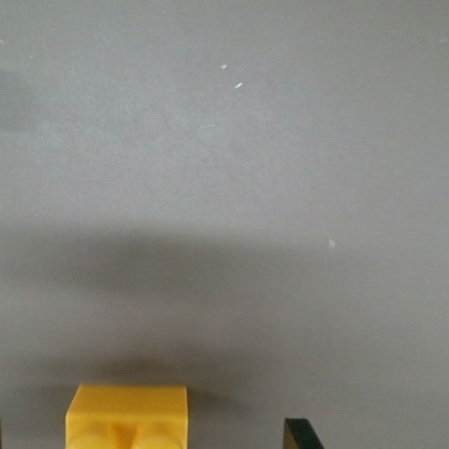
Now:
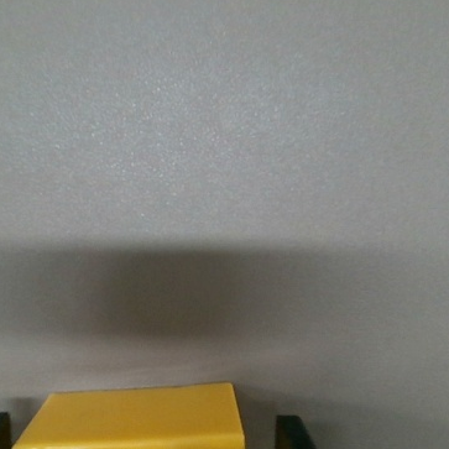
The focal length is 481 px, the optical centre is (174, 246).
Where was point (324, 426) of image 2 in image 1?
[239, 401]
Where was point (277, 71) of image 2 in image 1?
[230, 208]
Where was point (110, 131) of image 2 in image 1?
[135, 232]
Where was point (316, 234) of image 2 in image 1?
[243, 297]
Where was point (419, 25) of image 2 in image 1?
[309, 190]
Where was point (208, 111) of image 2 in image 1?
[190, 226]
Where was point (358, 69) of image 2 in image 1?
[274, 211]
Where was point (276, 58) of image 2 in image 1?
[230, 201]
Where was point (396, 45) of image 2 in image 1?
[295, 200]
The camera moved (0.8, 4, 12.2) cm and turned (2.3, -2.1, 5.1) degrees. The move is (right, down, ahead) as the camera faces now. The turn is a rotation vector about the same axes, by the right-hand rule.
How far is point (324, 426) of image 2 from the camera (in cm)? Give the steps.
In image 1: (239, 401)
Lens distortion: small
With the camera's turn undone = (239, 401) rotated by (-2.3, 2.1, -5.1) degrees = (273, 416)
Parallax in x = 273 - 324 = -51 px
Pixels from centre = 273 - 174 = 99 px
Depth = (focal length * move right - pixels from centre * move ahead) / parallax = (481 * 0.8 - 99 * 12.2) / (-51) = (384.8 - 1207.8) / (-51) = -823 / (-51) = 16.1 cm
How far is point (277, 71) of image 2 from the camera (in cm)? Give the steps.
In image 1: (230, 208)
Lens distortion: small
With the camera's turn undone = (230, 208) rotated by (-2.3, 2.1, -5.1) degrees = (245, 222)
Parallax in y = 222 - 71 = 151 px
Pixels from centre = 222 - 246 = -24 px
Depth = (focal length * move down - pixels from centre * move ahead) / parallax = (481 * 4 - (-24) * 12.2) / 151 = (1924 - (-292.8)) / 151 = 2216.8 / 151 = 14.7 cm
